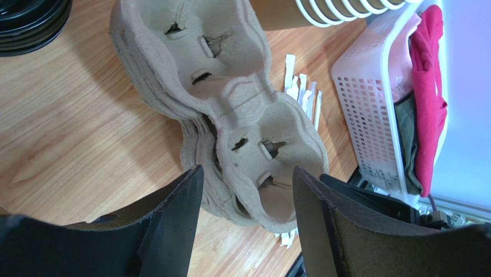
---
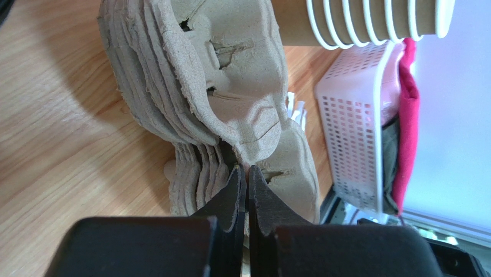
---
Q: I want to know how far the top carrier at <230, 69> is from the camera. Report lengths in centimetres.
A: roughly 18.7 cm
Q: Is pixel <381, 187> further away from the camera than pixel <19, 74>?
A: yes
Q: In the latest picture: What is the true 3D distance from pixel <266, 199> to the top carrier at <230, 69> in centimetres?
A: roughly 12.2 cm
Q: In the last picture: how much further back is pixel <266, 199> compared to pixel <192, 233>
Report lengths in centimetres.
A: roughly 6.2 cm
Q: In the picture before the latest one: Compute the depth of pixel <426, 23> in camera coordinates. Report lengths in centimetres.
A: roughly 41.1 cm
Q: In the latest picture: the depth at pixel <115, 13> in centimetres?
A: roughly 11.0 cm
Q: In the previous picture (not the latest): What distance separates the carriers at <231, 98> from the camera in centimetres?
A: roughly 18.4 cm
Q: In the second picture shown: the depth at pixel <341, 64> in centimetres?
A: roughly 39.6 cm
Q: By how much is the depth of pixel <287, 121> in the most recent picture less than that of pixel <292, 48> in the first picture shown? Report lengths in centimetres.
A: 16.1 cm
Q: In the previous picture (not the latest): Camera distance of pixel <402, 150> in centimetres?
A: roughly 39.3 cm
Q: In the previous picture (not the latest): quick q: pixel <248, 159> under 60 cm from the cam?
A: yes
